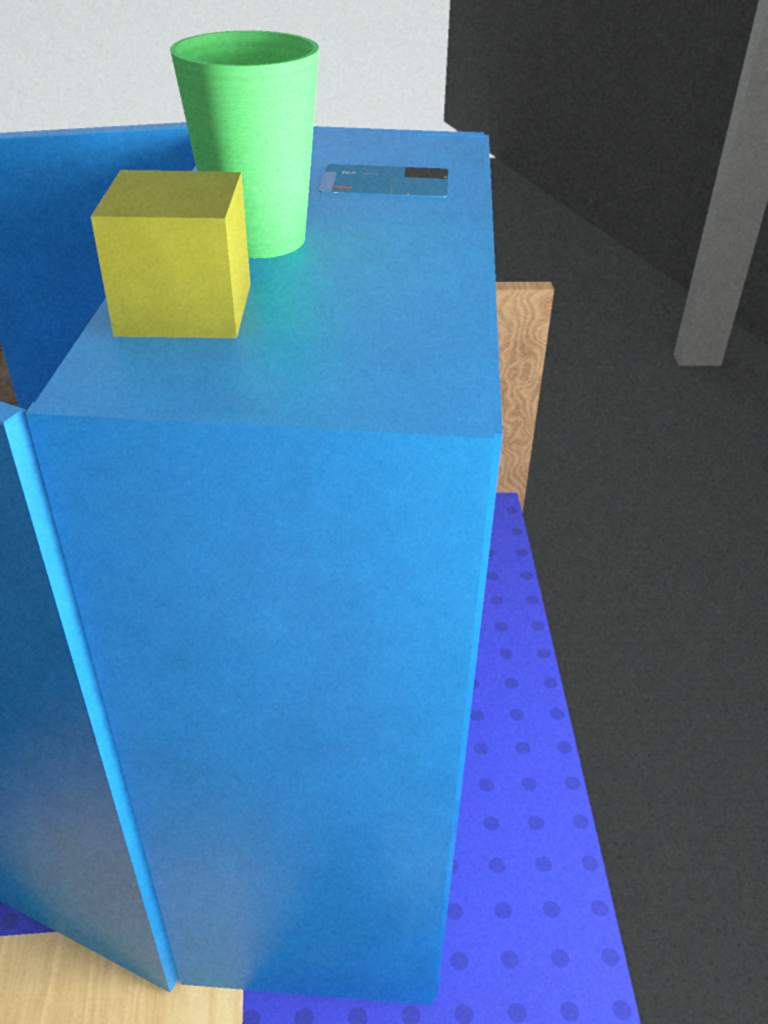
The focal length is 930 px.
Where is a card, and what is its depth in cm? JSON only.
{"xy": [385, 180], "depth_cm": 63.5}
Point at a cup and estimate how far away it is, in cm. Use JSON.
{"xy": [254, 124], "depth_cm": 48.1}
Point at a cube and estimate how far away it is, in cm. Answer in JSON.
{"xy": [173, 253], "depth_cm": 43.4}
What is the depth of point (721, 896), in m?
1.575
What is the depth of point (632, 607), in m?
2.111
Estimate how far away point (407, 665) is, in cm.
49.1
